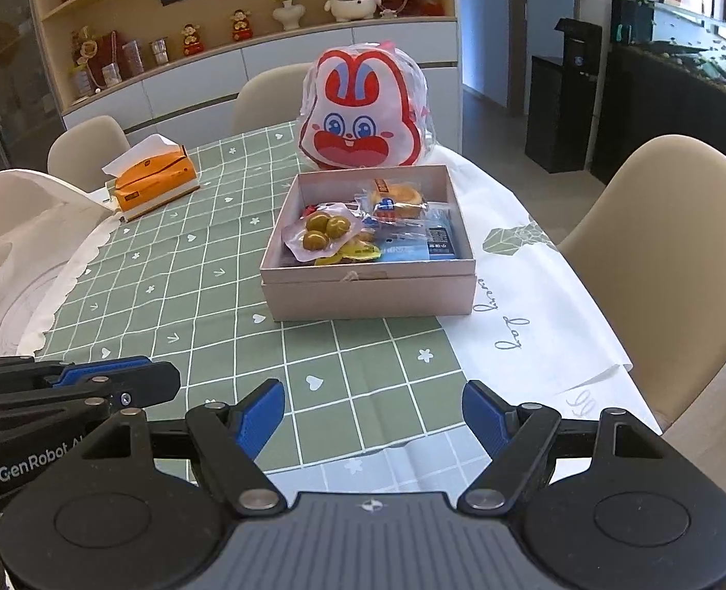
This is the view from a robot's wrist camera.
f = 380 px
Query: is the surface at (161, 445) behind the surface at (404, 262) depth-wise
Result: no
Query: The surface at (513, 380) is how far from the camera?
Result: 0.314 m
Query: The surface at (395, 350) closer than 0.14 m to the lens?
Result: no
